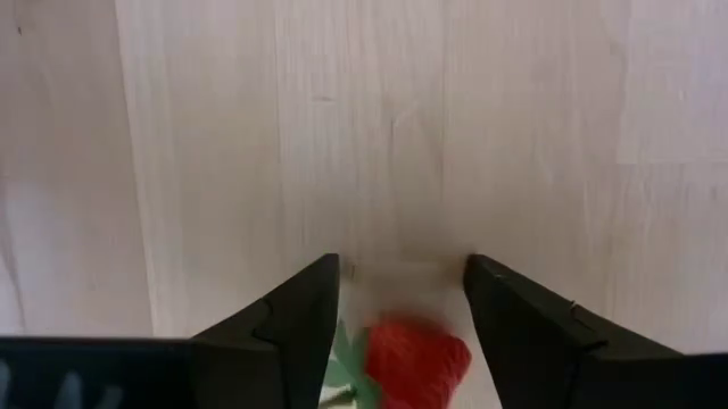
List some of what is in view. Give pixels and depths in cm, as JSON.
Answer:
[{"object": "red strawberry", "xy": [415, 362], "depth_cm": 10.3}]

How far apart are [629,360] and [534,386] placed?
1.01 inches

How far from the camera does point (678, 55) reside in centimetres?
8.3

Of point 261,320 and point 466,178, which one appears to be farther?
point 466,178

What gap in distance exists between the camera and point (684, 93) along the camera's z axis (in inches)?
3.34

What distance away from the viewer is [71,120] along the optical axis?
9.9 cm

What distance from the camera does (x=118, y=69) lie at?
0.10m

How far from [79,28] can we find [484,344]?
0.13 m

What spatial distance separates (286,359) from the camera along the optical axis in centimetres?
6.2

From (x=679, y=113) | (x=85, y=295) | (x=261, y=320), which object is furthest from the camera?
(x=85, y=295)

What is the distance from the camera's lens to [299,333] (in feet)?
0.22

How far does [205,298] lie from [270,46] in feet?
0.24

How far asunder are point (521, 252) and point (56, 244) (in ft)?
0.43

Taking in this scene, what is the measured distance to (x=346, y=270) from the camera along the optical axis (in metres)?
0.10

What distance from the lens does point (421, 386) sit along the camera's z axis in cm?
10.2

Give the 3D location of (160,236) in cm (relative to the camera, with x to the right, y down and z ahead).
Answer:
(-5.8, 0.8, 10.4)

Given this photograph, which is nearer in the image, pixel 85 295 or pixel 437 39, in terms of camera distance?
pixel 437 39

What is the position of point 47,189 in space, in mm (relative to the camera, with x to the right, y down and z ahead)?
(-91, -5, 104)
